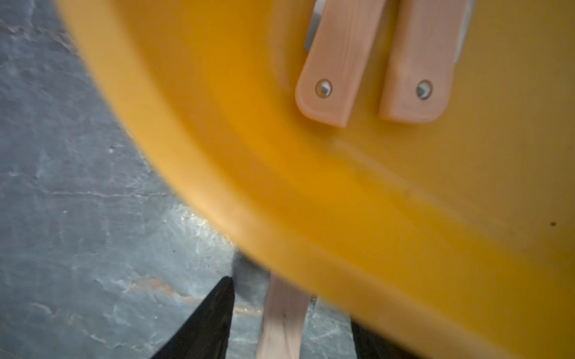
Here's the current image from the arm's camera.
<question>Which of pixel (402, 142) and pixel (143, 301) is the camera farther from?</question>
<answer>Pixel (143, 301).</answer>
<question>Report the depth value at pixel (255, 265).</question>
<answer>9.6 cm.</answer>
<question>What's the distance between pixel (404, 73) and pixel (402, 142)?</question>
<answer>2.5 cm.</answer>
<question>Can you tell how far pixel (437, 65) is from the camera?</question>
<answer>6.7 cm.</answer>
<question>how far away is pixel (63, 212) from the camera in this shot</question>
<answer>9.7 cm.</answer>
